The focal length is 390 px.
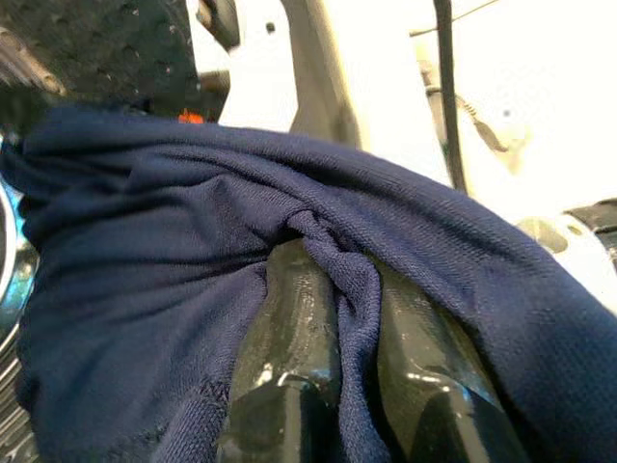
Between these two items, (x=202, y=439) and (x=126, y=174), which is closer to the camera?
(x=202, y=439)

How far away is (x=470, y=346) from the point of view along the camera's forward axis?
0.064 metres

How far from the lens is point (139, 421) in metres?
0.095

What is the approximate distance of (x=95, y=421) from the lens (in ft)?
0.341

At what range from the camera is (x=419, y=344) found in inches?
2.37

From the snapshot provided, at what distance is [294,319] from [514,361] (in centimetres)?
3.6

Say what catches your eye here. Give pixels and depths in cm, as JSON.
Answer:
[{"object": "navy garment", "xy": [145, 240], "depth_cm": 11.8}]

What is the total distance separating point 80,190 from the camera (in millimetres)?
137

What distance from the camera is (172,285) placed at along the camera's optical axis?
113mm

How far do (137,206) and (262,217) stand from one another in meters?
0.052

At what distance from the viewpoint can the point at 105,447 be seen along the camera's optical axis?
0.098 metres

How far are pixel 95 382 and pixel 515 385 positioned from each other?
0.107 meters

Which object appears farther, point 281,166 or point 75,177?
point 75,177

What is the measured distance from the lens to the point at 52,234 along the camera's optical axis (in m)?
0.145

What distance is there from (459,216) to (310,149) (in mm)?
37

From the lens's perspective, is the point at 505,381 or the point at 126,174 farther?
the point at 126,174

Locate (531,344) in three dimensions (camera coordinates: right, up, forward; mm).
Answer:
(35, -18, 62)

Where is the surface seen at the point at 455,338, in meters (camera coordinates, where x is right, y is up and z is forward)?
(0.023, -0.018, 0.063)
